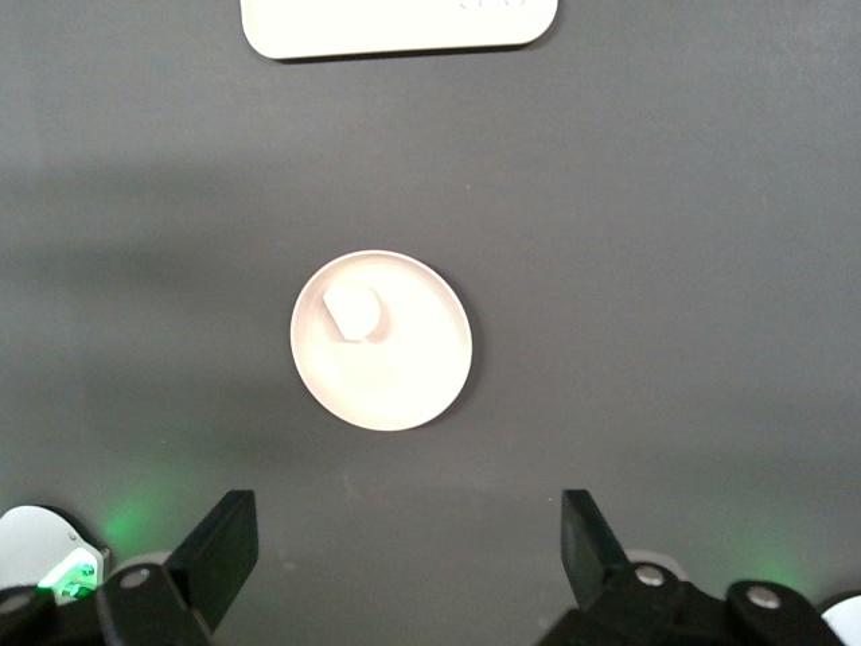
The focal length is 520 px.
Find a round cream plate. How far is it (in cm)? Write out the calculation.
Position in the image: (381, 342)
Edge pixels: (291, 340), (471, 340)
Span in pixels = 471 - 291 = 180 px
Physical span ≈ 20.0 cm
Distance from the camera = focal length · physical span / span in pixels = 520 · 20.0 / 180 = 57.8 cm
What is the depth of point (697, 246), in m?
0.503
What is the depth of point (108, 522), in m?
0.694
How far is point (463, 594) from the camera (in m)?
0.636
